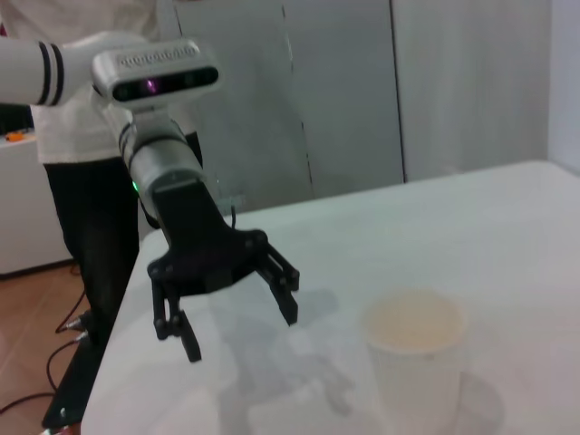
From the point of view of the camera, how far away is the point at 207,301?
0.60 meters

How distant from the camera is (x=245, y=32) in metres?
1.54

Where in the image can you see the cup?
(414,350)

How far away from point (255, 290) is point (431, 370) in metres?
0.29

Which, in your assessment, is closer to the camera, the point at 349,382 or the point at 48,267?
the point at 349,382

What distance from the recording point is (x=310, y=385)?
1.513 ft

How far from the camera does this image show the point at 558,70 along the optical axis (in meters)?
0.79

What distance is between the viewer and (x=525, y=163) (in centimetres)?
86.1

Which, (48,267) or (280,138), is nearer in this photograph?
(280,138)

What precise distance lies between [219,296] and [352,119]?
118.7 cm

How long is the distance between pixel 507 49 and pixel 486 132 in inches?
7.87

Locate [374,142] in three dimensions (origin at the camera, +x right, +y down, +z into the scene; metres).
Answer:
(0.250, -0.245, 1.751)

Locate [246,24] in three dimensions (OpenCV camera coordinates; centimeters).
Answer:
(-13.9, -54.1, 153.2)

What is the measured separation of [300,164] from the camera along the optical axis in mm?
1732

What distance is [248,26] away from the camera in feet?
5.04

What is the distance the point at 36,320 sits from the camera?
2025 mm

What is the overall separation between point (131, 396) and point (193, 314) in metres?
0.12

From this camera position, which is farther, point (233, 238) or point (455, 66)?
point (455, 66)
